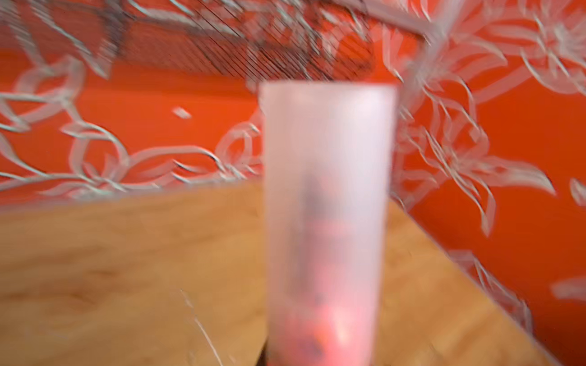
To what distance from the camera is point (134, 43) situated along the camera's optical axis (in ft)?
1.413

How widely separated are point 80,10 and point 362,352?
1.579ft

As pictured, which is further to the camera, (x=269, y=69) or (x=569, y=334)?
(x=569, y=334)

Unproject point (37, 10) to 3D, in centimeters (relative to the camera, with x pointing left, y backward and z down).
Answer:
(29.8, -35.6, -18.9)

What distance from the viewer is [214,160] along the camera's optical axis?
636mm

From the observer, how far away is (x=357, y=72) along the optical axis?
691mm

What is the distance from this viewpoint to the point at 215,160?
0.634 m

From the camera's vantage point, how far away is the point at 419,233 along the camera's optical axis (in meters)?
0.731

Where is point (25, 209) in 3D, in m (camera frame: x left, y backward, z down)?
(0.390, -0.464, 0.034)

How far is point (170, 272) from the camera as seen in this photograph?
457mm

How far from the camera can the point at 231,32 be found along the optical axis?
1.591 ft

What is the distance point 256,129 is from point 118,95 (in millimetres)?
261

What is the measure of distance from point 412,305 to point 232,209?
14.58 inches

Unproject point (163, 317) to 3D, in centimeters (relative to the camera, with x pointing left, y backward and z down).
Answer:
(16.4, -40.8, 16.0)

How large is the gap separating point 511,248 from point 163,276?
0.710 metres

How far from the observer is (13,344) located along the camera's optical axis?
13.51 inches

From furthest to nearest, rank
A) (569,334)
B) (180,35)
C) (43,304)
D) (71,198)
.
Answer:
(569,334) → (71,198) → (180,35) → (43,304)

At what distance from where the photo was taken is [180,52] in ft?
1.539

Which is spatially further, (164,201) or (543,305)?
(543,305)

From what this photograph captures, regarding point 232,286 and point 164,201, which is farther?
point 164,201

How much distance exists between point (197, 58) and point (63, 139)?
22.7 cm

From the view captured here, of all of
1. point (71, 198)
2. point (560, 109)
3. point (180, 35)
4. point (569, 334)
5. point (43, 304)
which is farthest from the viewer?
point (569, 334)

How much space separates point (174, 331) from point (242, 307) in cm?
9.3
